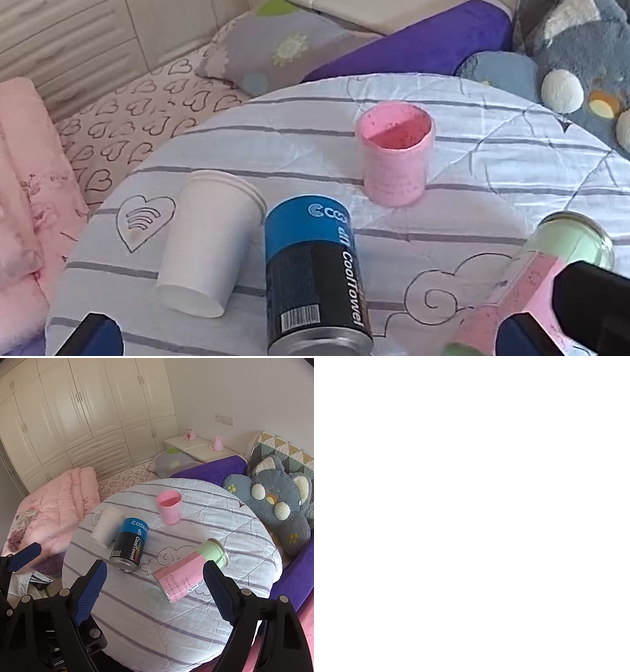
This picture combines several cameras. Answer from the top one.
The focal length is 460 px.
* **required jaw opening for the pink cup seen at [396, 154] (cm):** 5.8
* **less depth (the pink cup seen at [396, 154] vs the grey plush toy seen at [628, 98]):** pink cup
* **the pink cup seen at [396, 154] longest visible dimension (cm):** 9.2
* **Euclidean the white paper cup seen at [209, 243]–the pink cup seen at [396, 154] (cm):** 15.5
